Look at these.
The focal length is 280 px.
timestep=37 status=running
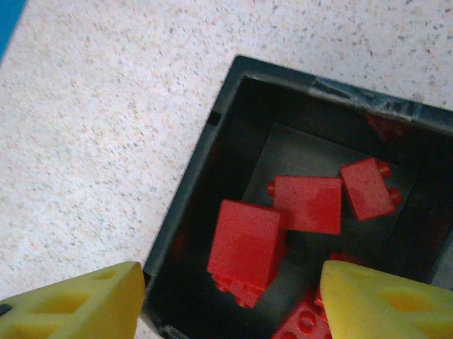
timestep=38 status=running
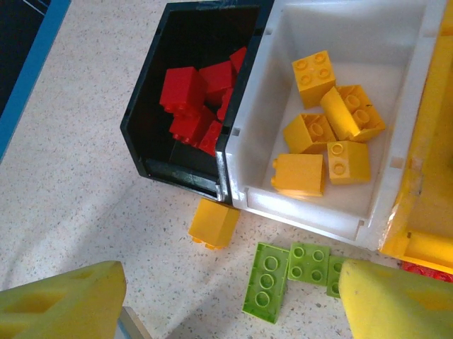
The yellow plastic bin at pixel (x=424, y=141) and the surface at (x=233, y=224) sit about 0.172 m from each other.
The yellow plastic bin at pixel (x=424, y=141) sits 0.162 m from the camera.
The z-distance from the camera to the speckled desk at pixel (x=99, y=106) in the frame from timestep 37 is 0.272 m.
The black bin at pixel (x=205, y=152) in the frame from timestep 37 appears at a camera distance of 0.138 m.
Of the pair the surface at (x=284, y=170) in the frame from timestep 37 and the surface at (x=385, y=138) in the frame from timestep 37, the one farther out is the surface at (x=284, y=170) in the frame from timestep 37.
